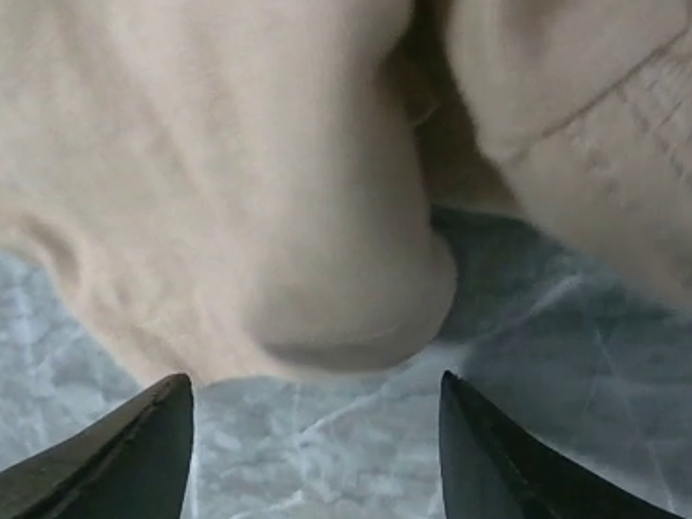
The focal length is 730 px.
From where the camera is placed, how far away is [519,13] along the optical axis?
0.220ft

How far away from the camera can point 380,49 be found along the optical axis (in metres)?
0.083

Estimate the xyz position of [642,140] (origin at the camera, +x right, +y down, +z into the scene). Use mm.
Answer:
(27, -11, 67)

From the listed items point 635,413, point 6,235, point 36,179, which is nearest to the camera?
point 635,413

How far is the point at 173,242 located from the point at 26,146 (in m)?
0.034

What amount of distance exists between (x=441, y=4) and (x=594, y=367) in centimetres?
8.0

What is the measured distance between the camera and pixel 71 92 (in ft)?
0.421

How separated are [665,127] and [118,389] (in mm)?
197

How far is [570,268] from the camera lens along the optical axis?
0.125 metres

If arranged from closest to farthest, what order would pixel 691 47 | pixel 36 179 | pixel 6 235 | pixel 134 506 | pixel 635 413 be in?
pixel 691 47 < pixel 134 506 < pixel 635 413 < pixel 36 179 < pixel 6 235

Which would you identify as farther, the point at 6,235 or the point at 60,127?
the point at 6,235

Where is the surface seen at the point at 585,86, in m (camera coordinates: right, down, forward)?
(0.021, -0.015, 0.066)

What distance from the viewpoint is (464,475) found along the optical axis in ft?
0.386

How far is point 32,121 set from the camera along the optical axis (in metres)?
0.137

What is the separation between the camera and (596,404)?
0.437 feet

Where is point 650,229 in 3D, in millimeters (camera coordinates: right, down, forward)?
(30, -3, 73)

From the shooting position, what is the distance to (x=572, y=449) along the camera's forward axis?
140 mm

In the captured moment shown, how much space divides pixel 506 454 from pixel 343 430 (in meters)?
0.081

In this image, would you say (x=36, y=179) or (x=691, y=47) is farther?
(x=36, y=179)

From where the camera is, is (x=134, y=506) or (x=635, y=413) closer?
(x=134, y=506)

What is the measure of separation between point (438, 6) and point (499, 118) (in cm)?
1.3

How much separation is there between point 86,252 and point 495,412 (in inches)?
4.14

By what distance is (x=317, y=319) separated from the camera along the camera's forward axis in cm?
12.1
